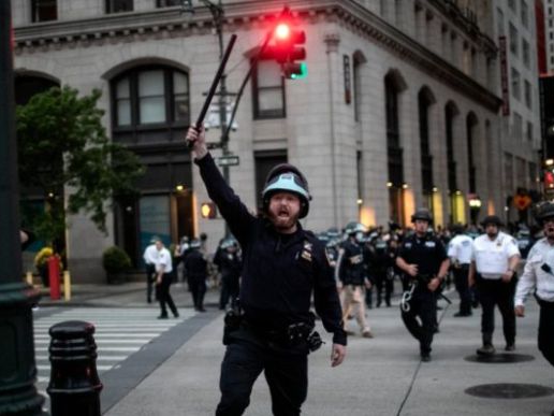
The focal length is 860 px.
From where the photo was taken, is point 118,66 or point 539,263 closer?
point 539,263

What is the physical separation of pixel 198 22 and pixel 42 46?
655 cm

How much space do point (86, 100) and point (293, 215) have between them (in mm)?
20401

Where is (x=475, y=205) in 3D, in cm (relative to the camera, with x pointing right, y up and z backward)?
(1053, 11, -4590)

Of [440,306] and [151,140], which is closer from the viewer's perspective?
[440,306]

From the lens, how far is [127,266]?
31.3 meters

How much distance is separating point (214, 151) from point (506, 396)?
75.0 ft

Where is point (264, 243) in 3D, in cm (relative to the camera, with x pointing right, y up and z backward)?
(-8, -22, -544)

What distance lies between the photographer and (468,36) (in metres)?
51.8

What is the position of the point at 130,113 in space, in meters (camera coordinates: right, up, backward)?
(-5.57, 3.59, -32.66)

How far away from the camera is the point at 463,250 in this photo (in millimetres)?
18139

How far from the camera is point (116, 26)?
104 ft

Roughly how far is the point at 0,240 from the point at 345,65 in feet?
89.7

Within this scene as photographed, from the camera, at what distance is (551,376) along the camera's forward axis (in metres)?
9.87

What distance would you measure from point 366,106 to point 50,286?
48.5 ft

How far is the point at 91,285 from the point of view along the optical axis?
31582 millimetres

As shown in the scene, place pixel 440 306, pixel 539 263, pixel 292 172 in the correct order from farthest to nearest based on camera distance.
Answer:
1. pixel 440 306
2. pixel 539 263
3. pixel 292 172

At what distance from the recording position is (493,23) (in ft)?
195

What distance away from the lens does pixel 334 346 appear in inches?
218

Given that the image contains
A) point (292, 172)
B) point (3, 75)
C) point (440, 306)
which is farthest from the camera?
point (440, 306)

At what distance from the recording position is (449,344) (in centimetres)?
1283

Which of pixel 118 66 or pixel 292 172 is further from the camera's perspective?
pixel 118 66

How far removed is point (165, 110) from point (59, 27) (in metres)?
5.17
